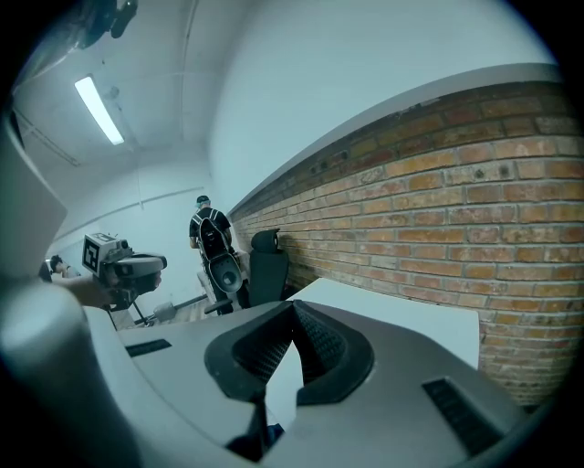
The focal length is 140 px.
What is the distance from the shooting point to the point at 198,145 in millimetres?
2240

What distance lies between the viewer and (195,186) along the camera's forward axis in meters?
2.28

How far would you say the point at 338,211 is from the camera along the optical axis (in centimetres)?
63.1

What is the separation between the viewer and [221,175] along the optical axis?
173.2 centimetres

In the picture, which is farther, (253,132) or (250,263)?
(250,263)

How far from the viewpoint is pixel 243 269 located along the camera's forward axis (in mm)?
2042

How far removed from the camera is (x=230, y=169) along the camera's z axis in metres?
1.32

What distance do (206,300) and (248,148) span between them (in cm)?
269.7

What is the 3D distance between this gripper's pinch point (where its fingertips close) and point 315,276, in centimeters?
85.9

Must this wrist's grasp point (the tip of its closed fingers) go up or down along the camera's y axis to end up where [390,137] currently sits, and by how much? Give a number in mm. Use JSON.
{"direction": "up", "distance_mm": 382}

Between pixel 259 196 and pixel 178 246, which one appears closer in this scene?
pixel 259 196

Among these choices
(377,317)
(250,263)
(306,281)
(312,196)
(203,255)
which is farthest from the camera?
(203,255)

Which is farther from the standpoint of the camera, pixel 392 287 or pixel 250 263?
pixel 250 263

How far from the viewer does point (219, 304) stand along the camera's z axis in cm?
95.9

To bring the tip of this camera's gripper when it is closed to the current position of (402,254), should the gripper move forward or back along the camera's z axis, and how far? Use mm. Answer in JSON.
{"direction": "forward", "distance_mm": 336}

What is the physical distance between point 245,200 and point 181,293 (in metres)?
2.34

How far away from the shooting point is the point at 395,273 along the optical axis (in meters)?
0.48

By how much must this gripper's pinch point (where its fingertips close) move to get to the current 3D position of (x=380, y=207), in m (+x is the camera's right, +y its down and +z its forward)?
(0.335, -0.155, 0.366)

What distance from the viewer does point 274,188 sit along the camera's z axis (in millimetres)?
1020

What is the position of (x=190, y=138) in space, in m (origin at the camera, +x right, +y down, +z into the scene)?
(-2.041, -1.877, 2.013)

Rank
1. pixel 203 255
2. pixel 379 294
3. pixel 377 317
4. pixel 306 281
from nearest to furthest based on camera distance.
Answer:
pixel 377 317, pixel 379 294, pixel 306 281, pixel 203 255

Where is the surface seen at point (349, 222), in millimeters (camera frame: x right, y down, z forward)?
(254, -51, 600)

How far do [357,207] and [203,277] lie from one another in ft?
6.46

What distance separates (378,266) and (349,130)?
551 millimetres

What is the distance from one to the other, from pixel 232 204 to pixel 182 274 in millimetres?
1833

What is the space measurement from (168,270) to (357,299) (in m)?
3.01

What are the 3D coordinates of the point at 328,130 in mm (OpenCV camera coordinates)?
(116, -345, 390)
